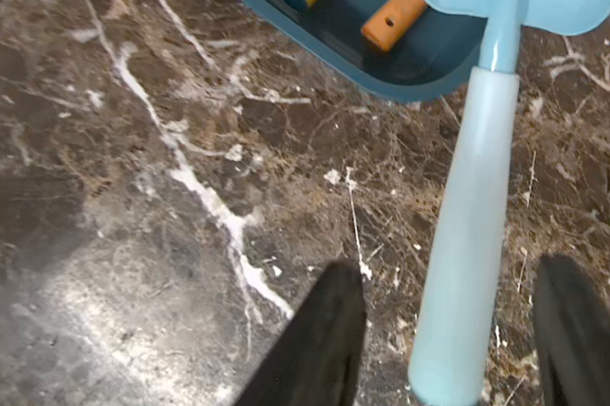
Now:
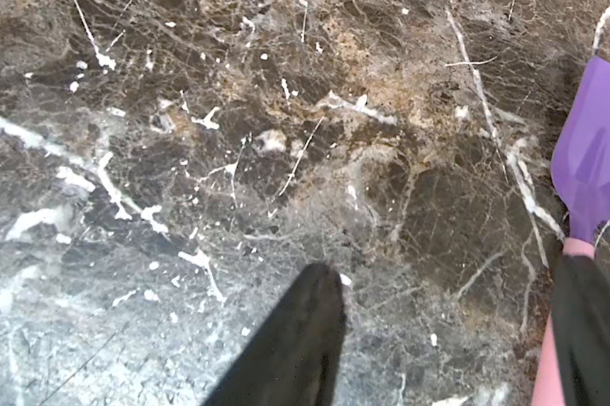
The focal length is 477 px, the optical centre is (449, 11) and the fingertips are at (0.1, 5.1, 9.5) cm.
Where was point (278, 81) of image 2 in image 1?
[492, 327]
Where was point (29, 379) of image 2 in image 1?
out of view
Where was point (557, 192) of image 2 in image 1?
out of view
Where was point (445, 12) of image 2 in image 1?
out of view
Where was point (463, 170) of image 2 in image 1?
out of view
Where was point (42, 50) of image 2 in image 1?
[323, 248]
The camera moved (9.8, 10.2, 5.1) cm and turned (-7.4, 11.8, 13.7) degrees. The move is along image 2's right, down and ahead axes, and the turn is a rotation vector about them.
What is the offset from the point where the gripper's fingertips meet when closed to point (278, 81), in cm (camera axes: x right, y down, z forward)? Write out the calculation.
Same point in image 1: (492, 327)
Lens distortion: small
Corrected for the turn = (492, 327) rotated by (7.4, -11.8, -13.7) degrees = (456, 236)
Shift in x = 456 - 278 = 178 px
Pixels from centre = 456 - 449 = 7 px
Depth = (focal length · move right - pixels from centre · move ahead) / shift = (477 · 9.8 - 7 · 5.1) / 178 = (4674.6 - 35.7) / 178 = 4638.9 / 178 = 26.1 cm
Right of the camera ≈ -9.3 cm
Down from the camera ≈ 3.6 cm
Offset = (right, down, depth) - fingertips = (-9.3, 3.6, 26.1) - (0.1, 5.1, 9.5) = (-9.4, -1.5, 16.6) cm
Would closing now pinch that exact spot? no
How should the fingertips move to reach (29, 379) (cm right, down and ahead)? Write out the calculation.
Same point in image 1: out of view, so can't triangulate
Depth by eye ≈ 20.8 cm
Right of the camera ≈ -18.4 cm
Down from the camera ≈ 15.1 cm
Offset = (right, down, depth) - fingertips = (-18.4, 15.1, 20.8) - (0.1, 5.1, 9.5) = (-18.5, 10.0, 11.3) cm
Would closing now pinch that exact spot? no
